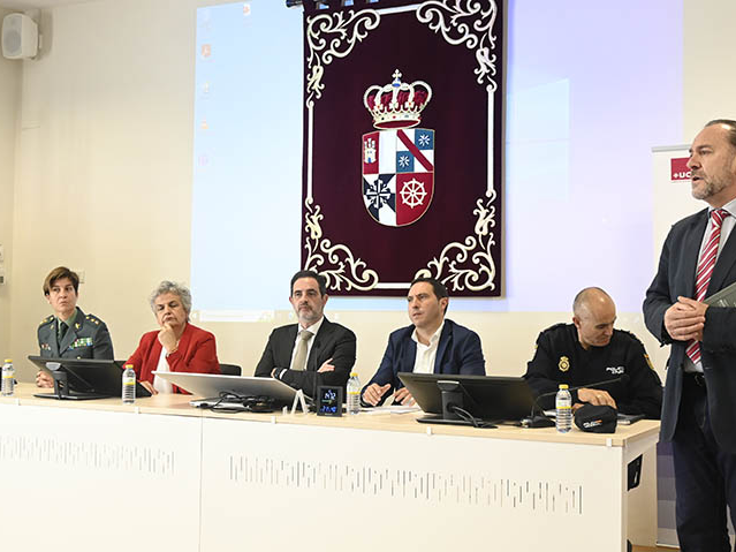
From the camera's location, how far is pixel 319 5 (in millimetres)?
5706

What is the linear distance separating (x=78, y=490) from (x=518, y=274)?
101 inches

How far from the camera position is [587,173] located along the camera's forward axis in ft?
16.3

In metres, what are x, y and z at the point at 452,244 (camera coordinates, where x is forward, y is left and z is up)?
(5.26, -0.47, 0.18)

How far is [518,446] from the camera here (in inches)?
115

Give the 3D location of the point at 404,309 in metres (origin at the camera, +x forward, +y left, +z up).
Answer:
(5.41, -0.21, -0.19)

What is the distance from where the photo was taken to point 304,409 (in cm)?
345

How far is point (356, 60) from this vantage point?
5602mm

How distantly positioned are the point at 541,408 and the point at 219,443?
118cm

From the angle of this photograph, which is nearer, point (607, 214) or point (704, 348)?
point (704, 348)

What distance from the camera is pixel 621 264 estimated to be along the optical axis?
4844mm

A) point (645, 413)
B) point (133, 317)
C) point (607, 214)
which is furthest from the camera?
point (133, 317)

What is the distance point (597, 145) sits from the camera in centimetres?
496

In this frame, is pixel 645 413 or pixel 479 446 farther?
pixel 645 413

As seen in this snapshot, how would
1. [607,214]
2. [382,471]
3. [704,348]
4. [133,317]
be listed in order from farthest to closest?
[133,317]
[607,214]
[382,471]
[704,348]

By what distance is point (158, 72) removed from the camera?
623 cm

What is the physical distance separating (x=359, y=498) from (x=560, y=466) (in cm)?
72

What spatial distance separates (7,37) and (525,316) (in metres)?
4.10

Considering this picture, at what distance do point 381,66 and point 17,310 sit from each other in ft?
10.4

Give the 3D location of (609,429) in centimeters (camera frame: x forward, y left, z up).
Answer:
(289, -75, -48)

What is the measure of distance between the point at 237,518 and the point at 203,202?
10.0 ft

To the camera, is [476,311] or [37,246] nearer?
[476,311]

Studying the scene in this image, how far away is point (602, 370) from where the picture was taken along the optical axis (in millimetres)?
4051
